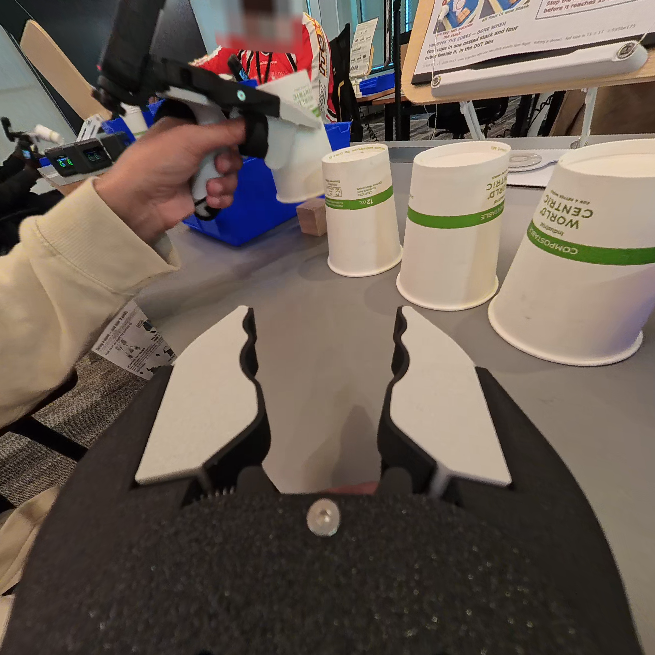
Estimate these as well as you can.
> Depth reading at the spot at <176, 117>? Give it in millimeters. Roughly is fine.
254 mm.
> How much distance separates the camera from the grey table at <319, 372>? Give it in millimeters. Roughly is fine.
213 mm.
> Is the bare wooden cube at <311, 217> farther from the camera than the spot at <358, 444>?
Yes.
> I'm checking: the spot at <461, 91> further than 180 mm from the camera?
Yes.
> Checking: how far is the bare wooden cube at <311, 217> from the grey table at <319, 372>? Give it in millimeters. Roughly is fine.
253 mm.
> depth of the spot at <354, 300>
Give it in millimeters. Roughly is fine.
272 mm.
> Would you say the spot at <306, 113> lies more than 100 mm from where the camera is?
Yes.
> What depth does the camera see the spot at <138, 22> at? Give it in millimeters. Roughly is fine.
199 mm.
